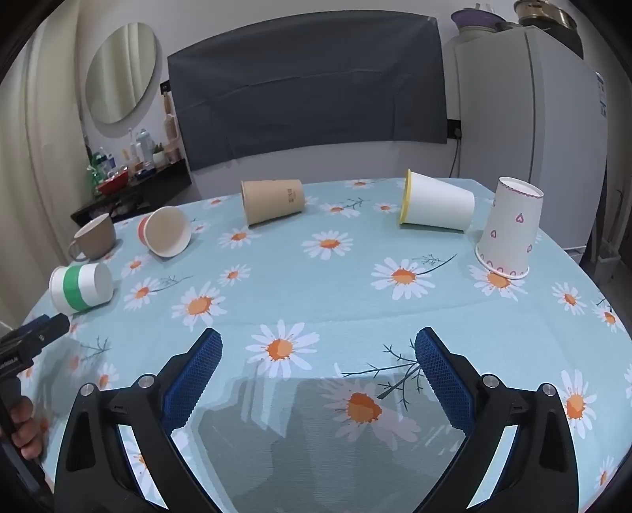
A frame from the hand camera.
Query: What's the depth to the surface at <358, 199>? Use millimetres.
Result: ~395 mm
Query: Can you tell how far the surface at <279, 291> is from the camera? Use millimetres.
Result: ~227 mm
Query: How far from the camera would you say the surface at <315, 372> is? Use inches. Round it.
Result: ~6 in
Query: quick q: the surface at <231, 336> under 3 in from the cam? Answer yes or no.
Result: no
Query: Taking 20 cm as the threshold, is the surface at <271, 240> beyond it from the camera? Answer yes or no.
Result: yes
